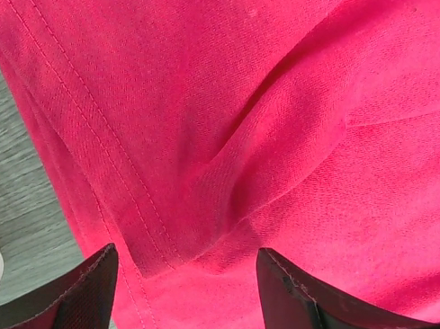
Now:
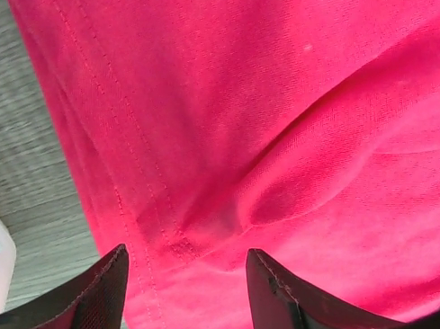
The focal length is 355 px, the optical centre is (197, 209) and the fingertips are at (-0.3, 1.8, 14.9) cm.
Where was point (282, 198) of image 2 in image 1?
[258, 179]
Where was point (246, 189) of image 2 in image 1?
[221, 174]
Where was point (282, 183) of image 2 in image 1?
[255, 163]
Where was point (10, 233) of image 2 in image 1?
out of view
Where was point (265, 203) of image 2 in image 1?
[243, 188]
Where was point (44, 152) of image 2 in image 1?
[22, 159]
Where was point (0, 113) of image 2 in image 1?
out of view
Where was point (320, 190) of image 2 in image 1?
[295, 163]
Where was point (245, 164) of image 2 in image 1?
[214, 149]
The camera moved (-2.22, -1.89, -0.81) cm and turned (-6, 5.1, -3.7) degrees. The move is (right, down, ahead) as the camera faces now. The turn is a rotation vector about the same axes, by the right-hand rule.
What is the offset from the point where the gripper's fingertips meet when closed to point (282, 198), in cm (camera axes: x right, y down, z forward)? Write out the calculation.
Match in image 1: (258, 179)
Lens distortion: small
Without the rotation = (258, 179) rotated by (6, -5.1, 3.7) degrees = (229, 145)
Disparity in x = 229 - 282 = -53 px
Pixels from centre = 229 - 197 = 32 px
Depth = (focal length · move right - pixels from centre · move ahead) / disparity = (355 · (-2.22) - 32 · (-0.81)) / (-53) = (-788.1 - (-25.92)) / (-53) = -762.18 / (-53) = 14.4 cm
Right of the camera = (x - centre x) · depth / focal length = (282 - 197) · 14.4 / 355 = 3.4 cm
Down from the camera = (y - centre y) · depth / focal length = (198 - 209) · 14.4 / 355 = -0.4 cm
Offset = (right, down, depth) - fingertips = (3.4, -0.4, 14.4) - (-0.3, 1.8, 14.9) = (3.7, -2.2, -0.5) cm
Would the fingertips close on that exact spot? no
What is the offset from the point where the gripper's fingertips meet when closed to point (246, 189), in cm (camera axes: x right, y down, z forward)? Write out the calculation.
Match in image 1: (221, 174)
Lens distortion: small
Without the rotation = (221, 174) rotated by (6, -5.1, 3.7) degrees = (193, 137)
Disparity in x = 193 - 246 = -53 px
Pixels from centre = 193 - 197 = -4 px
Depth = (focal length · move right - pixels from centre · move ahead) / disparity = (355 · (-2.22) - (-4) · (-0.81)) / (-53) = (-788.1 - 3.24) / (-53) = -791.34 / (-53) = 14.9 cm
Right of the camera = (x - centre x) · depth / focal length = (246 - 197) · 14.9 / 355 = 2.1 cm
Down from the camera = (y - centre y) · depth / focal length = (189 - 209) · 14.9 / 355 = -0.8 cm
Offset = (right, down, depth) - fingertips = (2.1, -0.8, 14.9) - (-0.3, 1.8, 14.9) = (2.4, -2.6, 0.0) cm
Would the fingertips close on that exact spot? no
